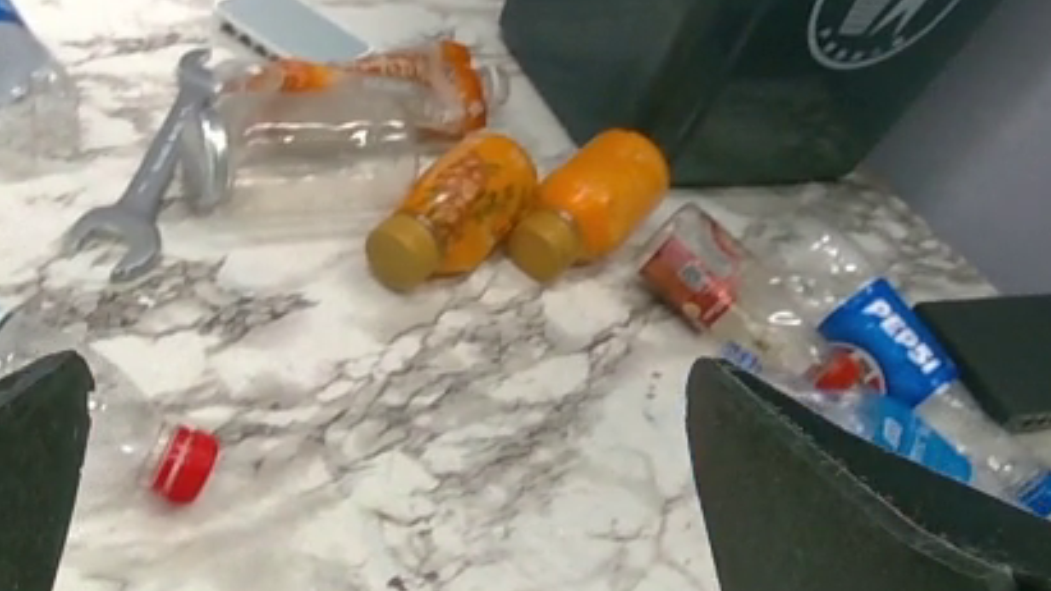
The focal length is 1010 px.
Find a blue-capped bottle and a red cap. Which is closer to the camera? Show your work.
Blue-capped bottle: at (6, 85), depth ≈ 55.3 cm
Red cap: at (182, 472), depth ≈ 42.3 cm
Depths: 42.3 < 55.3
Closer to the camera: red cap
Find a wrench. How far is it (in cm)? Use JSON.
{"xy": [126, 221], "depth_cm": 55.4}
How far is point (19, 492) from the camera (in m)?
0.123
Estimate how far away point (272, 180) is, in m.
0.583
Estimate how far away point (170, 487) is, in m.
0.423
